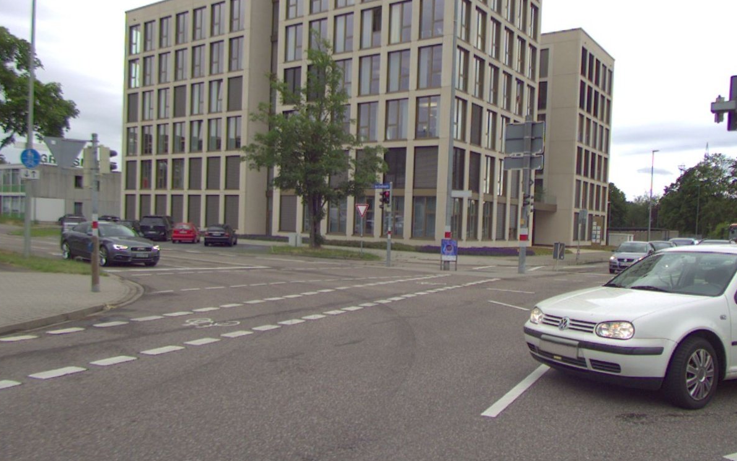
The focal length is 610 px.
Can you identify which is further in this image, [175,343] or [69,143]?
[69,143]

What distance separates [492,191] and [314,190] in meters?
20.0

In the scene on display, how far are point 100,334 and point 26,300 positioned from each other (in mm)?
3330

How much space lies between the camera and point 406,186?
149 ft

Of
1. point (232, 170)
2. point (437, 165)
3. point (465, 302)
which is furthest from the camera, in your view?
point (232, 170)

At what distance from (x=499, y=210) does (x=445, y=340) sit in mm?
44314

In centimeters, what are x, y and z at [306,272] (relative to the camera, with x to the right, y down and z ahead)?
(-201, 133, 1983)

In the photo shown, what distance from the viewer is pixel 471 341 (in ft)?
27.1

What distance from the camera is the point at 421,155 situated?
147 feet

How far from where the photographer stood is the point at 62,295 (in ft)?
39.2

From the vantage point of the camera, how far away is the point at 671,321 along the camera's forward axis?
5.41m

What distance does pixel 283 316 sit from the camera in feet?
32.8

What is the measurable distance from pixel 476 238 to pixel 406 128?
9.83 metres

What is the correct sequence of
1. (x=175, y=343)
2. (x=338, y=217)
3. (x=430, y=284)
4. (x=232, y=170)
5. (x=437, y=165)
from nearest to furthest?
(x=175, y=343)
(x=430, y=284)
(x=437, y=165)
(x=338, y=217)
(x=232, y=170)

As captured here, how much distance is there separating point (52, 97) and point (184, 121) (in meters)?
40.2

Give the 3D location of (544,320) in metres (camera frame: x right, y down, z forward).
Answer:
(1.83, 0.91, 6.41)

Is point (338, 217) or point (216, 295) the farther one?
point (338, 217)

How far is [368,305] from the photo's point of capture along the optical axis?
39.0ft

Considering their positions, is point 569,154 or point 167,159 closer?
point 167,159

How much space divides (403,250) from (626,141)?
4199 centimetres

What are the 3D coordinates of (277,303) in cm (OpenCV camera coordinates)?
(-175, 135, 1179)

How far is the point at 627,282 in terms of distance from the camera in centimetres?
664

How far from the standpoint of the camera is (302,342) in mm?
7894
